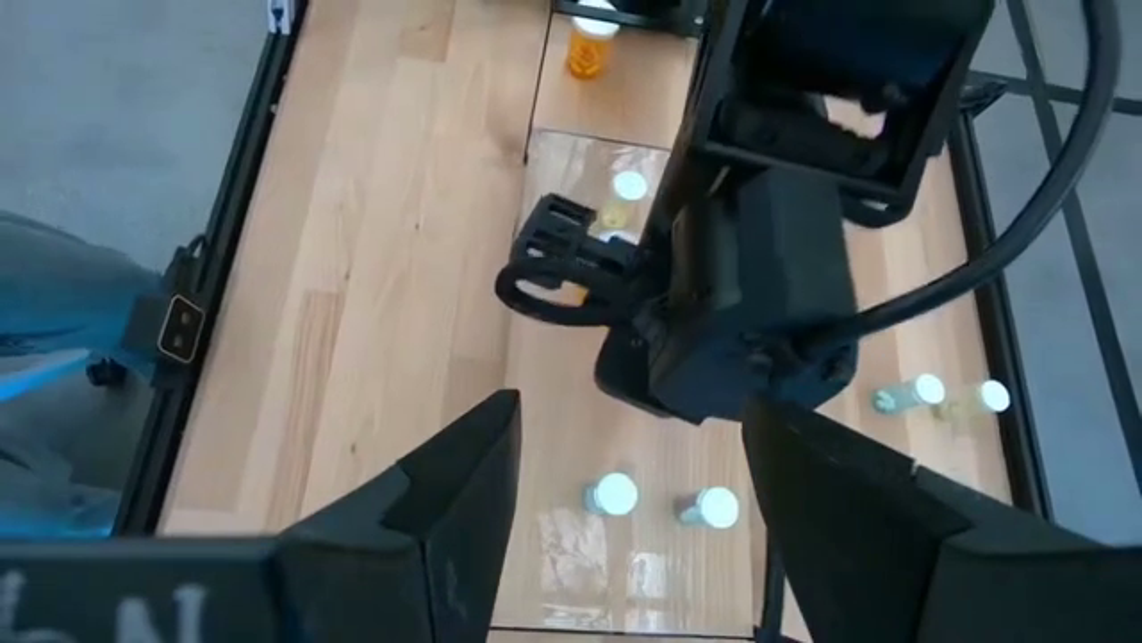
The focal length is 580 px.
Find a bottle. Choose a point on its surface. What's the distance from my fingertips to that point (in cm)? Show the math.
Where the fingertips would meet: at (624, 418), depth ≈ 10.9 cm
Bottle: at (921, 392), depth ≈ 48.1 cm
Ahead = object depth - fingertip depth = 48.1 - 10.9 = 37.2 cm
Right of the fingertips ≈ 28.6 cm
Down from the fingertips ≈ 4.3 cm
Total distance = √(ahead² + right² + down²) = √(37.2² + 28.6² + 4.3²) = 47.1 cm
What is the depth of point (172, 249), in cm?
127.4
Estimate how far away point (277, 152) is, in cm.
52.5
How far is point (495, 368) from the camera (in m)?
0.491
